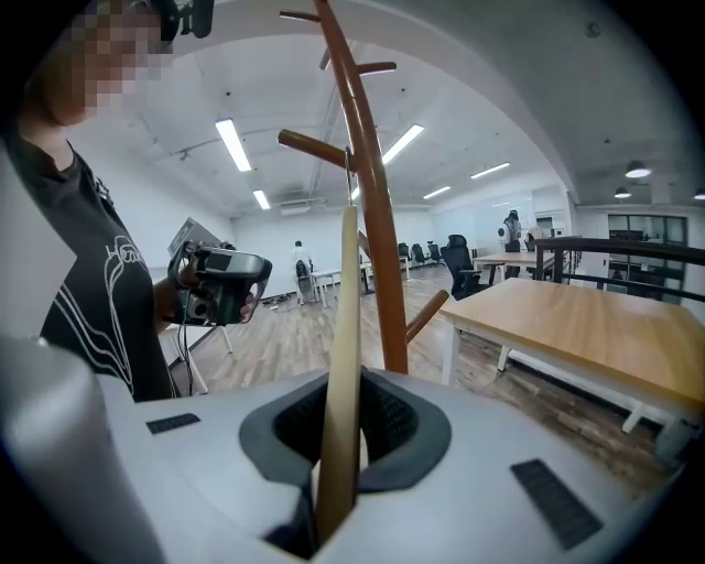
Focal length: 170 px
How much farther point (231,167) is than point (467,349) from the camera: 1.07 m.
Of point (344,179) and point (289,257), the one in front from the camera's view is point (344,179).
The z-distance from the camera to the rack at pixel (371,209) is 0.16 m.
From where the picture was taken, the peg at pixel (314,148) is about 0.14 m away.
